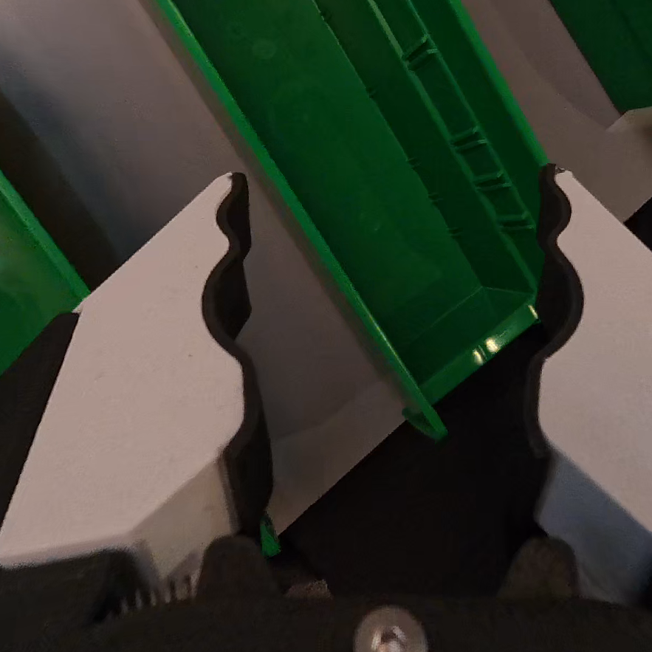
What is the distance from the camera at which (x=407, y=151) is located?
320 mm

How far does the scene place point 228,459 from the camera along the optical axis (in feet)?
0.243

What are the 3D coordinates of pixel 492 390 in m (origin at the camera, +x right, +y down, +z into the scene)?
(0.107, 0.038, 0.372)

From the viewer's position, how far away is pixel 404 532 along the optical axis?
37.2 cm

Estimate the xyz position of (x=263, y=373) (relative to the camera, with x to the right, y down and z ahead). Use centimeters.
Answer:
(-2.9, 2.2, 32.5)

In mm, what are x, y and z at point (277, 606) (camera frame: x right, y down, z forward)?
(-4, 24, 57)

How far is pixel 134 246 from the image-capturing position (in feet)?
0.991

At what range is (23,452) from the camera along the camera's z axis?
0.252 ft

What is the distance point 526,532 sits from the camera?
0.379 meters

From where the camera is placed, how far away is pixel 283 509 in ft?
1.101

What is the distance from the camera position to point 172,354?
0.087 metres

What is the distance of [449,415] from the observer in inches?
14.46
